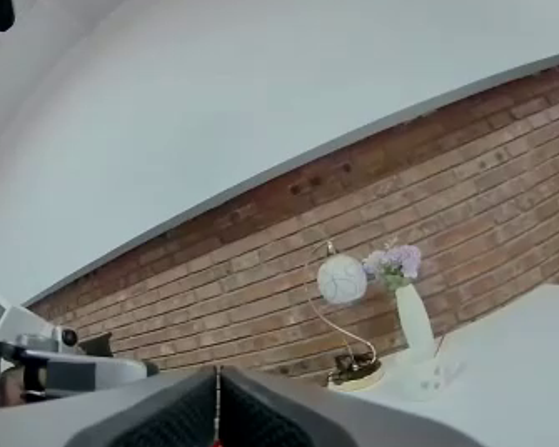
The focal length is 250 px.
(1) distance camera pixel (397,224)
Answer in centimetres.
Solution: 83.7 cm
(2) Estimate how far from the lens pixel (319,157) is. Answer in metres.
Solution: 0.932 m
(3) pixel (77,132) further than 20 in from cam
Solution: yes
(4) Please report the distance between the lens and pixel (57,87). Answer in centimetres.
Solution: 125.0 cm
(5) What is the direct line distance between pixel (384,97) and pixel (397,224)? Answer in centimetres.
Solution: 40.2 cm
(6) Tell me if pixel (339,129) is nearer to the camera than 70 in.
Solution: yes
